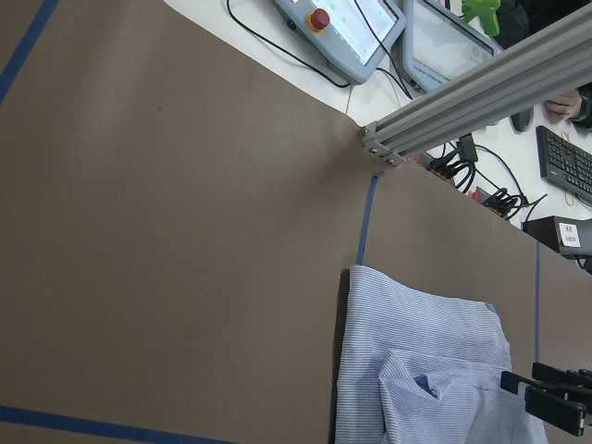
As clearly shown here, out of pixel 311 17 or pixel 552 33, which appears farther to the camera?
pixel 311 17

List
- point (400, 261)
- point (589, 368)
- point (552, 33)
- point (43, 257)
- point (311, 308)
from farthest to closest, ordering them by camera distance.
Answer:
1. point (589, 368)
2. point (400, 261)
3. point (311, 308)
4. point (552, 33)
5. point (43, 257)

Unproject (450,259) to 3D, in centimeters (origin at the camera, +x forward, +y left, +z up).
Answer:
(62.6, -22.3, -5.1)

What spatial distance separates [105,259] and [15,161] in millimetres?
104

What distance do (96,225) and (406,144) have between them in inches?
14.45

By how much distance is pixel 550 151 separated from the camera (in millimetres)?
1077

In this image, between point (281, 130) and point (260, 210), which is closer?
point (260, 210)

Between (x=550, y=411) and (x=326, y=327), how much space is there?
27.9 centimetres

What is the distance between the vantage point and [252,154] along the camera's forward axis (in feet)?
1.54

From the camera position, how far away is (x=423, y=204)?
0.62 metres

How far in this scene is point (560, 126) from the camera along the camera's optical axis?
1176mm

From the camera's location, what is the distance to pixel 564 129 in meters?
1.19

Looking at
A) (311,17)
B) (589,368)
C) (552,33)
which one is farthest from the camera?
(589,368)

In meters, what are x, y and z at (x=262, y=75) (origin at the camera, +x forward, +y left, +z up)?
(0.499, 0.040, 0.173)

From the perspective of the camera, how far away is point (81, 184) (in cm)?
36.7

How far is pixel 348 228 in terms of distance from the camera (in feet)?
1.73

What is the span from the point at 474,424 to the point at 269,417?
30.8 centimetres

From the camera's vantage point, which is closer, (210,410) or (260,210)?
(210,410)

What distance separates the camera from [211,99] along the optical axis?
17.90 inches

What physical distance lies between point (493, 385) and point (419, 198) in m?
0.28

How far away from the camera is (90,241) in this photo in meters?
0.36

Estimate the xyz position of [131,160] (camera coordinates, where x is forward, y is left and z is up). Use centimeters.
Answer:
(39.5, 15.1, 5.9)

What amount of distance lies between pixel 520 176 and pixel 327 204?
2.239 feet
